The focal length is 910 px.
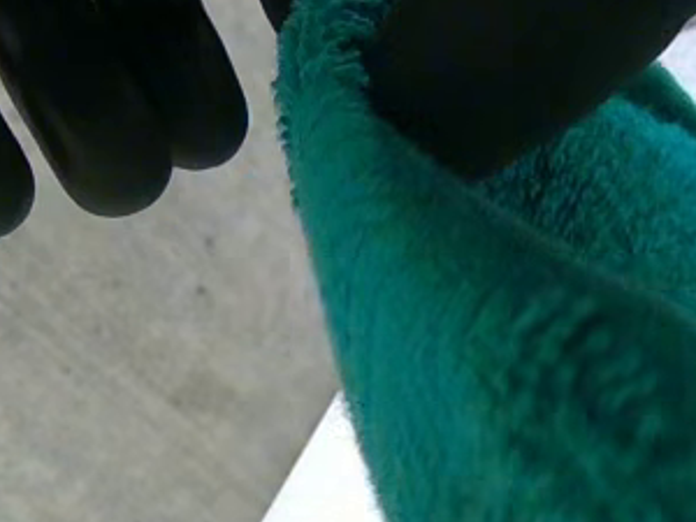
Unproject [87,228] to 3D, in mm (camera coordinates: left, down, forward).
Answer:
(205, -25, 694)

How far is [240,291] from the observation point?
76.3 cm

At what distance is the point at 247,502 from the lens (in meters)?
0.742

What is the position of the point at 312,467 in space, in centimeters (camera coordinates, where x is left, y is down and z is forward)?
(3.1, 16.5, 74.0)

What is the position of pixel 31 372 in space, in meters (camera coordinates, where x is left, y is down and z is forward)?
(0.235, 0.083, 0.656)

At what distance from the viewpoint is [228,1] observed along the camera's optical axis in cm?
79.1

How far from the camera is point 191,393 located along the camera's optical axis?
2.385 feet

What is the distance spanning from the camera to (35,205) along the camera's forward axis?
0.674 m

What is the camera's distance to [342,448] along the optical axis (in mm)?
726

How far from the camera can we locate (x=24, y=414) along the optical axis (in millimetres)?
650

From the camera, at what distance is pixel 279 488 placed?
0.759m

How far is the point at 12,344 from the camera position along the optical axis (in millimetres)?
651
